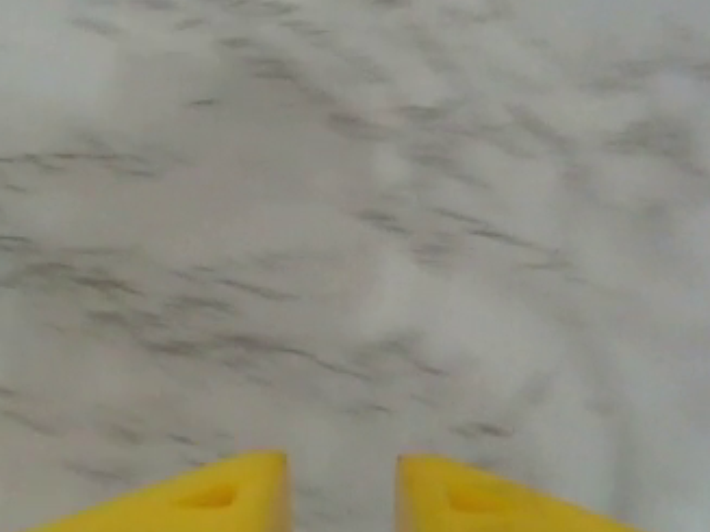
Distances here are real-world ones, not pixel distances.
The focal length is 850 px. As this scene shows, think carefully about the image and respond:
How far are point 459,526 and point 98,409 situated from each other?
0.245 ft

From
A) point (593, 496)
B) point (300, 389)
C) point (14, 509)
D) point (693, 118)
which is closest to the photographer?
point (14, 509)

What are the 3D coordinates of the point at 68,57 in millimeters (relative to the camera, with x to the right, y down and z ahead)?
(-44, -32, 128)

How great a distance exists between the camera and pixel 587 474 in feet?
0.667

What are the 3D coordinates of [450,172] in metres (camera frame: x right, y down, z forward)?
(0.020, -0.020, 0.178)

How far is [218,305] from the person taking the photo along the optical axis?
143 millimetres

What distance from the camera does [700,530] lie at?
0.232 metres

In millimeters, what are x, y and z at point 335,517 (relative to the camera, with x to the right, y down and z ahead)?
(-4, 46, 157)

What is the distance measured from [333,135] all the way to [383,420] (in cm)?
5.5

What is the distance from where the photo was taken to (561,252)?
19.9cm

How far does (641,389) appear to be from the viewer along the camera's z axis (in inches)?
8.56

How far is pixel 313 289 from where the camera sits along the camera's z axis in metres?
0.156

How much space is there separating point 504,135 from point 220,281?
7.8 centimetres

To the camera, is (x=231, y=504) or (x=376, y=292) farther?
(x=376, y=292)

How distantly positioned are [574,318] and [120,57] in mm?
121

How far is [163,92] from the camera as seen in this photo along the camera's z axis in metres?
0.138

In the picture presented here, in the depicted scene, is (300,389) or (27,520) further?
(300,389)

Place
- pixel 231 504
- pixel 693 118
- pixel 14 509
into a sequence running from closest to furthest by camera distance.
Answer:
1. pixel 231 504
2. pixel 14 509
3. pixel 693 118

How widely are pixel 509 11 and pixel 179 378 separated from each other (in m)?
0.111

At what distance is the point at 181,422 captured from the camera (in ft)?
0.455

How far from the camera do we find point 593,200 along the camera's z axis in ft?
0.680

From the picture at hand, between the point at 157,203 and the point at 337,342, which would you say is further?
the point at 337,342

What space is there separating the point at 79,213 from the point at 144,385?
0.095 ft
